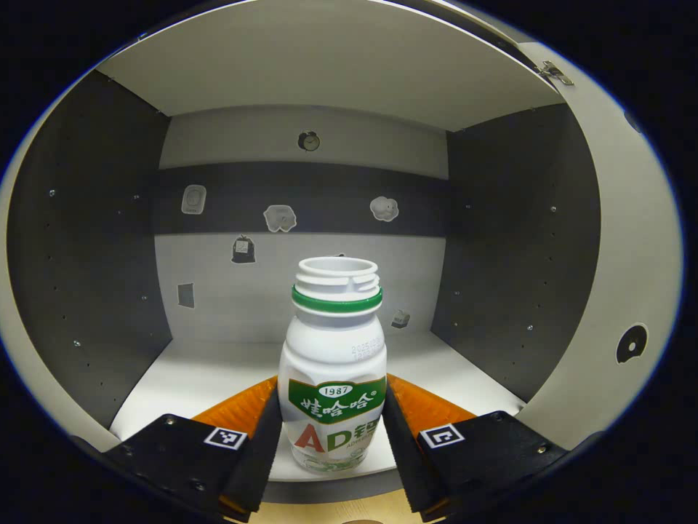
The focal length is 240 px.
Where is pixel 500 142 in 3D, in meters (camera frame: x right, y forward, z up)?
(0.228, 0.245, 0.199)

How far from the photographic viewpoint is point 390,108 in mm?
300

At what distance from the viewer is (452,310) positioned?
38.5cm

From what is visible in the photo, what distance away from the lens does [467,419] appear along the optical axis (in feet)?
0.232

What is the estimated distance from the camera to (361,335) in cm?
9.1

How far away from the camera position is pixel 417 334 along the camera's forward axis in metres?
0.432

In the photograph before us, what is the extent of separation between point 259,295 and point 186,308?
132 mm

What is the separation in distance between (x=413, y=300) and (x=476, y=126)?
37.6 cm

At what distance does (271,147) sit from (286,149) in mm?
24

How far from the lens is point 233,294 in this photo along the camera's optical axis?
0.324 metres

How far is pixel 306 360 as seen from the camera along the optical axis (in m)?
0.088

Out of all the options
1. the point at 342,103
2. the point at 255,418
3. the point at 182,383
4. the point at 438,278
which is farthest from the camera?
the point at 438,278

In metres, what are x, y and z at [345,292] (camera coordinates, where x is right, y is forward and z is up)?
(-0.001, 0.087, -0.013)

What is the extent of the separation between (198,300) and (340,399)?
1.070 feet

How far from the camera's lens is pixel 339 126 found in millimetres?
313

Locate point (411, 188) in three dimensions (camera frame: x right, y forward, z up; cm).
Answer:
(10.6, 36.6, 14.1)

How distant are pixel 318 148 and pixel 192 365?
422 mm

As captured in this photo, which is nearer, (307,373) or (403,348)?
(307,373)

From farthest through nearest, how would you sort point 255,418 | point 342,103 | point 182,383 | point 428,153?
point 428,153 > point 342,103 > point 182,383 > point 255,418

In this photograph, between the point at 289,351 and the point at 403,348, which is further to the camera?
the point at 403,348

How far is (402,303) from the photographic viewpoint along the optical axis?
41.1cm

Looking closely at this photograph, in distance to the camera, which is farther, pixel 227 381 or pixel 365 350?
pixel 227 381

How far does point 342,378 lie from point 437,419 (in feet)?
0.171
